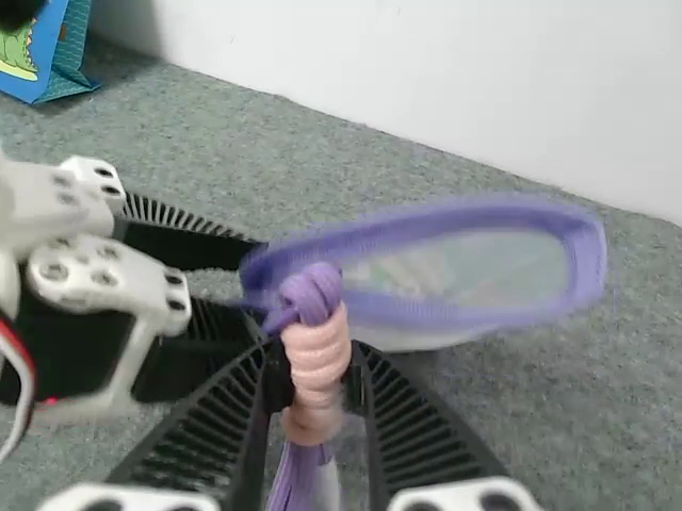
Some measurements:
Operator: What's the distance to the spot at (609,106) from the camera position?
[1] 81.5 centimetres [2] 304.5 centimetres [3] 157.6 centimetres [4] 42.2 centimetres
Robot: 4
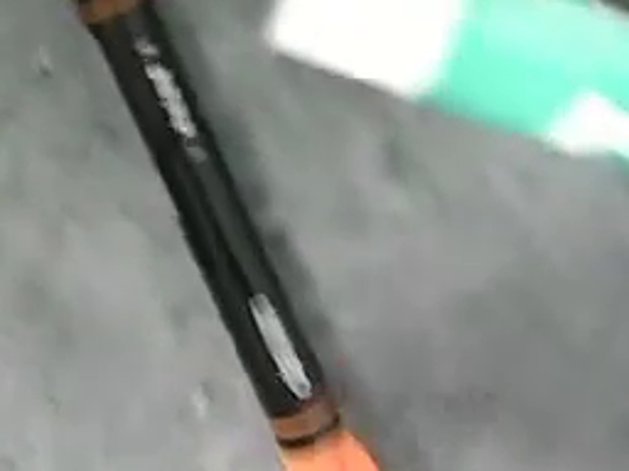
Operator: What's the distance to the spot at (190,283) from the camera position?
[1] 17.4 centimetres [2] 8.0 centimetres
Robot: 1
